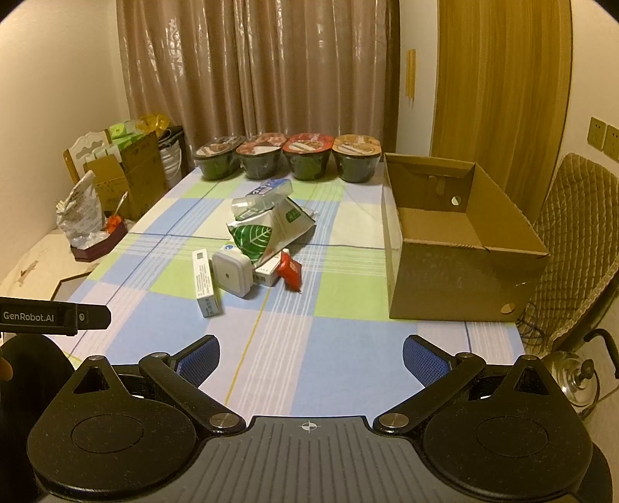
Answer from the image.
Looking through the camera, the green leaf-print pouch located at x=263, y=236 is about 45.3cm away.
Looking through the camera, the long white carton located at x=205, y=284 is about 40.0cm away.
Looking through the camera, the blue label located at x=269, y=194 is about 50.3cm away.
Looking through the camera, pixel x=440, y=189 is about 57.0cm away.
Looking through the camera, the red sachet located at x=290, y=271 is about 43.5cm away.
Looking through the camera, pixel x=180, y=462 is about 4.1cm away.
